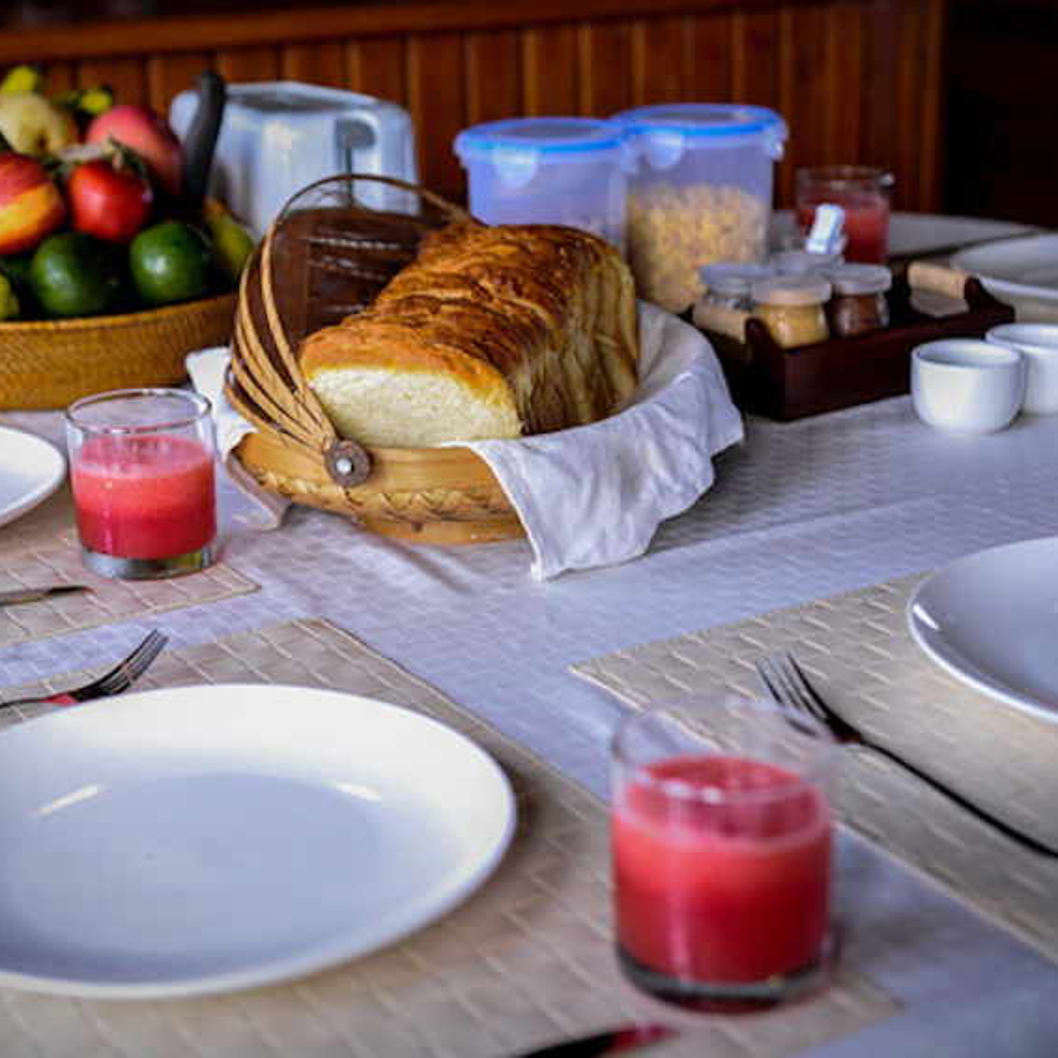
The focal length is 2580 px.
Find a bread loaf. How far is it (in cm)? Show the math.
Position in the image: (483, 339)
Endpoints: (311, 387), (632, 298)
Apparent size = sqrt((632 - 311)^2 + (387 - 298)^2) = 333 px
Physical size: about 17.4 cm
Distance = focal length * physical size / apparent size = 2580 * 17.4 / 333 = 134.8 cm
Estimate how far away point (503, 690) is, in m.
1.13
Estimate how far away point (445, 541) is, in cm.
131.0
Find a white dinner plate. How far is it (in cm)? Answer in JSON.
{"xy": [184, 842], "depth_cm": 101.1}
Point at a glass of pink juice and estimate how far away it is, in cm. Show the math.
Position in the image: (722, 853)
Endpoints: (714, 700), (729, 1010)
Apparent size = sqrt((729 - 714)^2 + (1010 - 700)^2) = 310 px
Physical size: about 10.9 cm
Distance = focal length * physical size / apparent size = 2580 * 10.9 / 310 = 90.7 cm
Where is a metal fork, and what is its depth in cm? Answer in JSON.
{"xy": [71, 696], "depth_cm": 112.2}
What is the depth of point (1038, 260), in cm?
178.3
